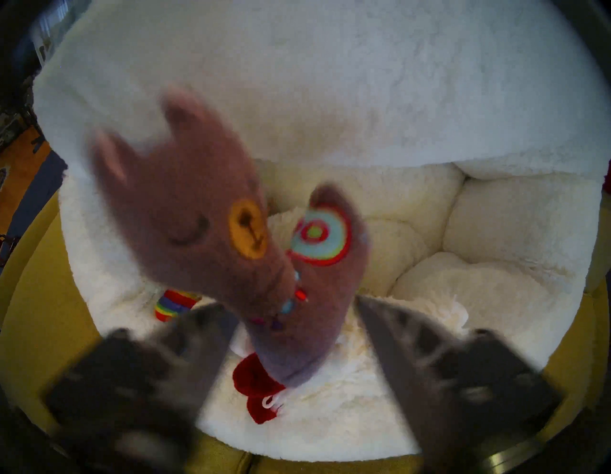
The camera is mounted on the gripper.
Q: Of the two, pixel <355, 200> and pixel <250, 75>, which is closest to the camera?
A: Pixel <250, 75>, it seems.
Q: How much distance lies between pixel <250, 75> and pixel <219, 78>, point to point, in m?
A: They're about 0.012 m apart.
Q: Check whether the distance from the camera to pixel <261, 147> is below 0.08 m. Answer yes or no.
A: no
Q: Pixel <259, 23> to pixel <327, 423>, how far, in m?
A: Approximately 0.213 m.
